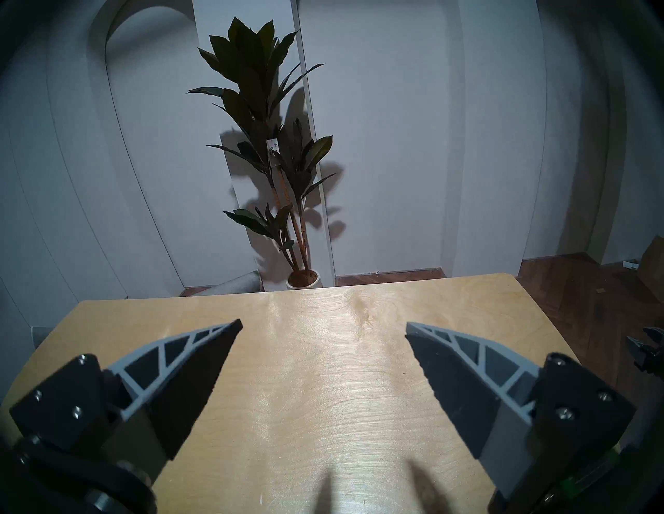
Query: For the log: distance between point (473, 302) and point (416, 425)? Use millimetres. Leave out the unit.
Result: 270
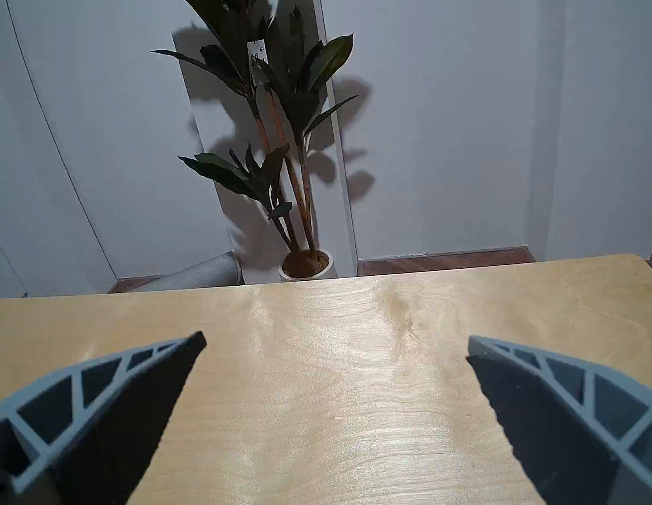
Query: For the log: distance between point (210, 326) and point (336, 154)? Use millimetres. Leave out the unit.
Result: 1055
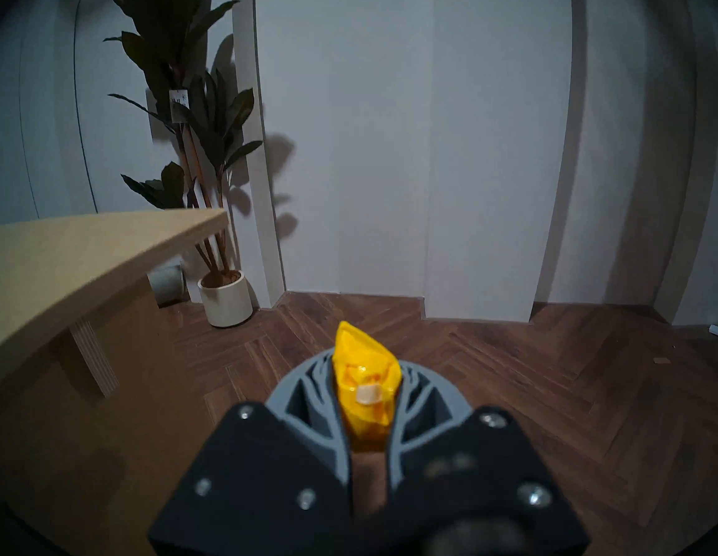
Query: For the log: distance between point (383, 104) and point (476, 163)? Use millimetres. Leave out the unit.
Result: 487
